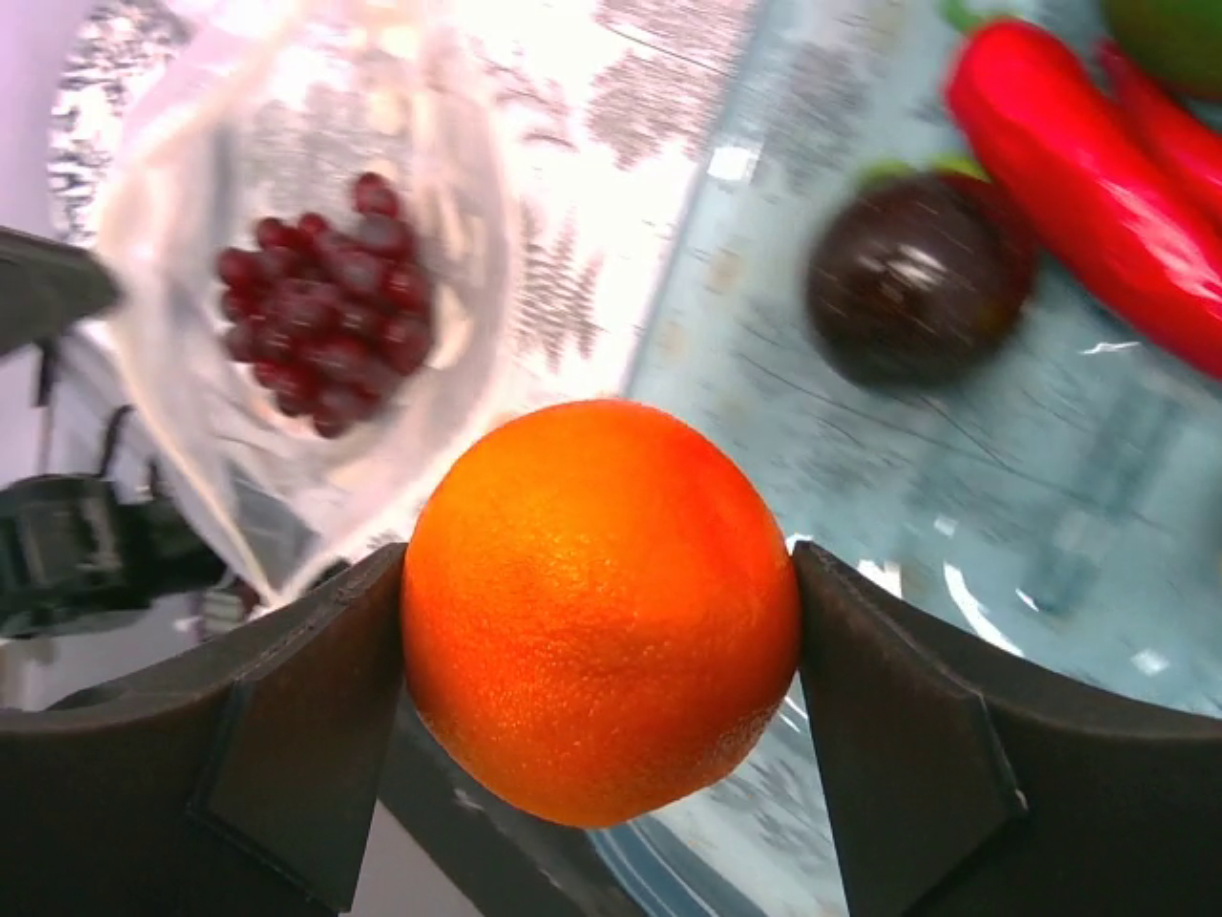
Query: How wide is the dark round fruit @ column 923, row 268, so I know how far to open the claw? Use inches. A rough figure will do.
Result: 2 inches
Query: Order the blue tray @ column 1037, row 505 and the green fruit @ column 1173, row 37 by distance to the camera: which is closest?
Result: the green fruit
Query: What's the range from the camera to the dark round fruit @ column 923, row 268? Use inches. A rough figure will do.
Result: 8 inches
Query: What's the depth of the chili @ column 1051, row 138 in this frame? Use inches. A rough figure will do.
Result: 8 inches
